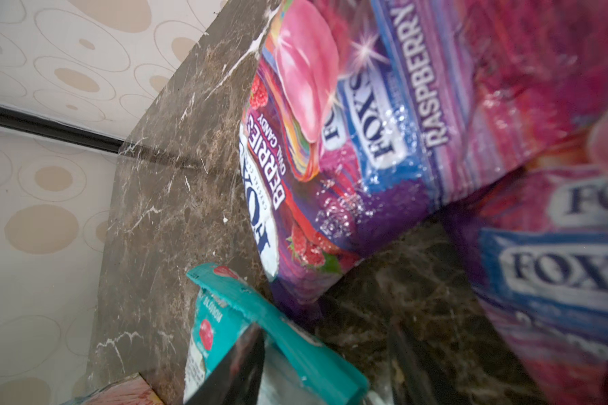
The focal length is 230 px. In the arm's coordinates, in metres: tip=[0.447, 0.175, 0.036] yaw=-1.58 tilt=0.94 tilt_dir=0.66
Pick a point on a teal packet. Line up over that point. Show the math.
Teal packet: at (316, 372)
Where the gripper would land: (323, 332)
Offset right in the picture ≈ 0.006 m, ignoring height (the point only appears left of the landing spot because of the viewpoint)
Offset up in the picture ≈ -0.009 m
Picture right, in the arm's axes = (cos(yaw), sin(yaw)) = (cos(-1.58), sin(-1.58)) = (-0.009, -1.000)
Picture up, in the arm's axes = (-sin(yaw), cos(yaw)) = (1.000, -0.009)
Move = offset right × picture right + offset up × picture up = 0.006 × (-0.009, -1.000) + (-0.009) × (1.000, -0.009) = (-0.009, -0.006) m
New position = tip + move = (0.447, 0.175) + (-0.009, -0.006) = (0.438, 0.169) m
Distance to move = √((-0.009)² + (-0.006)²) = 0.011 m
Lined up already (within 0.02 m)? 0.011 < 0.02, so yes
